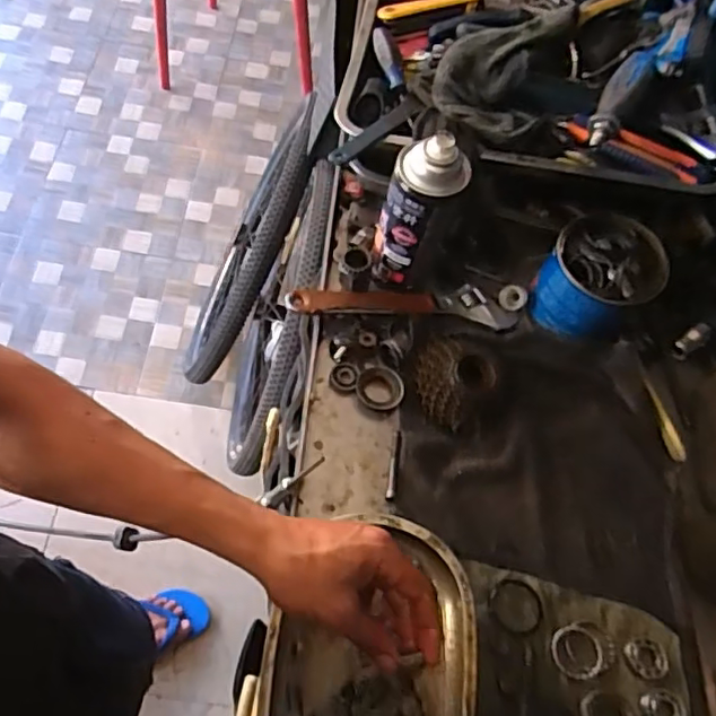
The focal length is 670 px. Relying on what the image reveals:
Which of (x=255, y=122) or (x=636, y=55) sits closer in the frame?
(x=636, y=55)

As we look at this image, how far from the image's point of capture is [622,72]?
2.273 ft

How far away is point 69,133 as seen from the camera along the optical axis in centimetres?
186.8

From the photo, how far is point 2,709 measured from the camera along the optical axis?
1.440 ft

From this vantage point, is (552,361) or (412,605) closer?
(412,605)

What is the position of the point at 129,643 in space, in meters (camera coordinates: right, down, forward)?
(-0.238, 0.293, 0.661)

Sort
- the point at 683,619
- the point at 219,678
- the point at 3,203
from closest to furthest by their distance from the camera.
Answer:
1. the point at 683,619
2. the point at 219,678
3. the point at 3,203

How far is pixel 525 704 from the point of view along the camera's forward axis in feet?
1.698

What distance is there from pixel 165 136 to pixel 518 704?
6.124ft

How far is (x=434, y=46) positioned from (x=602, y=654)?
0.627 metres

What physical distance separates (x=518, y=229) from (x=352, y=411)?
0.864ft

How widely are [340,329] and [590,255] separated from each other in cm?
24.3

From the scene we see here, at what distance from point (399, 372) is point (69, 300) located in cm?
125.4

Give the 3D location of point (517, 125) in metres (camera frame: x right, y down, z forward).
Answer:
(0.154, -0.232, 0.686)

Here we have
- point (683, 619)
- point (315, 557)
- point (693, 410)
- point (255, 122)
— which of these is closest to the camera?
point (315, 557)

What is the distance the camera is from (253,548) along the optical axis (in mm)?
427

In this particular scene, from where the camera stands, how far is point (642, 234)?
65.2 cm

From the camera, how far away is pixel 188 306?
5.345 feet

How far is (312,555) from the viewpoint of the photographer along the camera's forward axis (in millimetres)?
429

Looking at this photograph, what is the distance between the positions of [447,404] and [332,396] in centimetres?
10.8

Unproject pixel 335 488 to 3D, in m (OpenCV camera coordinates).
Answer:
(-0.024, 0.116, 0.590)

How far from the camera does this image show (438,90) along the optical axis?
2.248 ft
